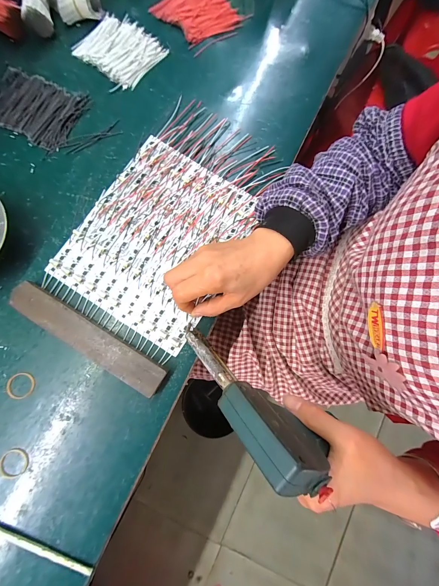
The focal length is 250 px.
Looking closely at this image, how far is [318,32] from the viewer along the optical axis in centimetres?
38.6

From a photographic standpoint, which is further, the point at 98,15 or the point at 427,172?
the point at 98,15

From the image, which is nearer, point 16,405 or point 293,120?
point 16,405

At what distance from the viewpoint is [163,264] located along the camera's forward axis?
319 millimetres

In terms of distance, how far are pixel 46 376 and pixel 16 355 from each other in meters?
0.044

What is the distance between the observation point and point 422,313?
0.186 m

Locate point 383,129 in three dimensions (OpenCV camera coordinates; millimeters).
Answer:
(186, -185, 285)

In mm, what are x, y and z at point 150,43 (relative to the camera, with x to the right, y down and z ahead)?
(-102, -364, 366)

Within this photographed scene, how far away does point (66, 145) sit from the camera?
343 mm

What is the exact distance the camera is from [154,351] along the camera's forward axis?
301mm

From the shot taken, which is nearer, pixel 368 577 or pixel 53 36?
pixel 53 36

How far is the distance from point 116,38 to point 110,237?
305 mm

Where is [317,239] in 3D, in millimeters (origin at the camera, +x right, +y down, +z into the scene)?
(110, -60, 282)

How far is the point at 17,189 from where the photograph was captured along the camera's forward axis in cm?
33.1

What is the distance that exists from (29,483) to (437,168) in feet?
1.598

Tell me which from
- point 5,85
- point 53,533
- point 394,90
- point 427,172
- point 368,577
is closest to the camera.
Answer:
point 427,172

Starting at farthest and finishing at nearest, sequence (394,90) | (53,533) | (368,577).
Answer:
(368,577) > (394,90) > (53,533)

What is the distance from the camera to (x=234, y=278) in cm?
24.6

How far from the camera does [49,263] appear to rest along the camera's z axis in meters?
0.310

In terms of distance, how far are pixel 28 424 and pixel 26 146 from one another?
0.355 metres

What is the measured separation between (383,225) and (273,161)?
0.189 meters

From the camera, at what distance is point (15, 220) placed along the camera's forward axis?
1.063 ft

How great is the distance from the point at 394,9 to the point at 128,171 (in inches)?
50.43
